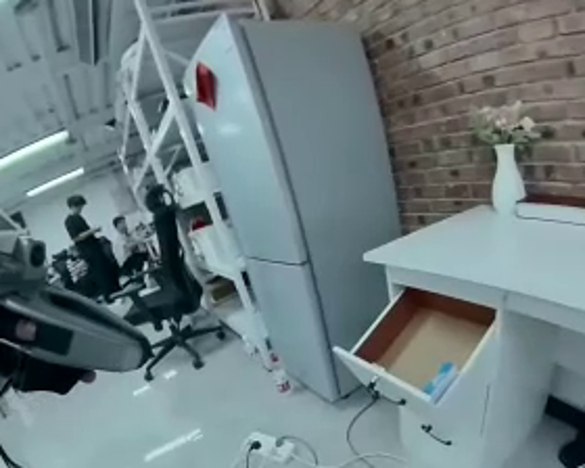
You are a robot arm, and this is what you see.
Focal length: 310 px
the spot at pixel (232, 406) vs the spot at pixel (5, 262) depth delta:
1.3 meters
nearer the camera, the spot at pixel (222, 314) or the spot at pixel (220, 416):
the spot at pixel (220, 416)
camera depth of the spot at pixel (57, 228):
4.6 meters
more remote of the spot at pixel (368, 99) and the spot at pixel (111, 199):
the spot at pixel (111, 199)
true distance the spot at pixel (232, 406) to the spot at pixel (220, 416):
0.1 meters
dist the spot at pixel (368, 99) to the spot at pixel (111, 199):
5.0 meters
